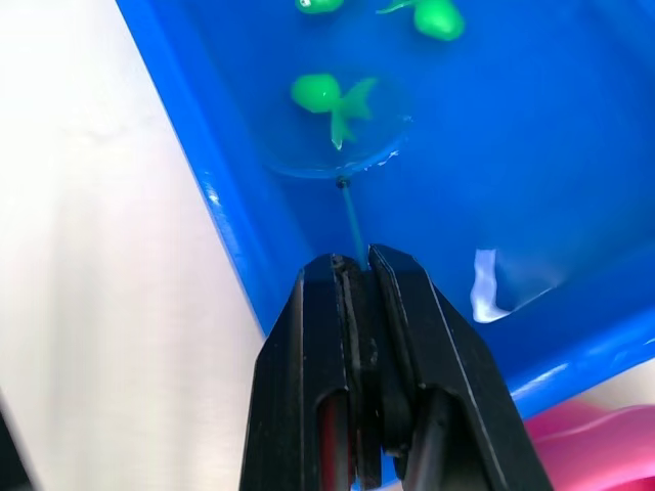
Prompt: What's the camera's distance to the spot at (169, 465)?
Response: approximately 17.7 cm

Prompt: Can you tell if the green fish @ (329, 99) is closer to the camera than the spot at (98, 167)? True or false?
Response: true

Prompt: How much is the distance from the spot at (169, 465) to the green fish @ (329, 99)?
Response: approximately 17.5 cm

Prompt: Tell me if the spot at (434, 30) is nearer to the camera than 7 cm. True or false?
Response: false

